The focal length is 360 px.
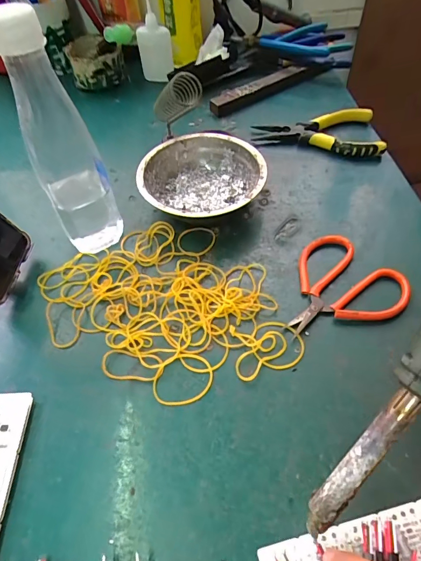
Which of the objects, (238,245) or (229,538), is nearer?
(229,538)

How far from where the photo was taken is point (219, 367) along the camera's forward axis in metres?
0.285

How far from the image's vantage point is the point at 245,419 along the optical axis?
26.1cm

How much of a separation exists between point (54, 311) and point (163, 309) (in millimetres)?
100

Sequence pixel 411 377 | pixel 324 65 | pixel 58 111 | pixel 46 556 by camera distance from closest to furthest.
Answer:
pixel 411 377, pixel 46 556, pixel 58 111, pixel 324 65

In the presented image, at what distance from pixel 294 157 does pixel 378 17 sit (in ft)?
0.880

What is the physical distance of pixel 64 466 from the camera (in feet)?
0.809

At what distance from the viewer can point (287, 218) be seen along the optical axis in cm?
37.2

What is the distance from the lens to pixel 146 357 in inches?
11.45

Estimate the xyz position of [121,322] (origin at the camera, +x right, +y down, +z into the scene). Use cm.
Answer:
(-7.6, 3.6, 31.3)

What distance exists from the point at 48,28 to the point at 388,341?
58.4 centimetres

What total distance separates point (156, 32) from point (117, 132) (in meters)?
0.138

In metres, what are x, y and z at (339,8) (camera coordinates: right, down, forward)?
(0.172, -0.360, 0.484)

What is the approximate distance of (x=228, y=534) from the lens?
0.723 feet

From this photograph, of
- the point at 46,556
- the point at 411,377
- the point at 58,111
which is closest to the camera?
the point at 411,377

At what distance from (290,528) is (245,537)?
0.028 m

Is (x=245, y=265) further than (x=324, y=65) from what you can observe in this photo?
No

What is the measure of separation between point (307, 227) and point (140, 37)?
0.360 meters

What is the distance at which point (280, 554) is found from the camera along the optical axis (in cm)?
21.3

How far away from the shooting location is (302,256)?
1.118 ft

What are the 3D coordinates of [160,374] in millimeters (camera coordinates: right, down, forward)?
(-38, 73, 282)

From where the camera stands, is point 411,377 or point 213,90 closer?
point 411,377

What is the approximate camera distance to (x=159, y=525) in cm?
22.5
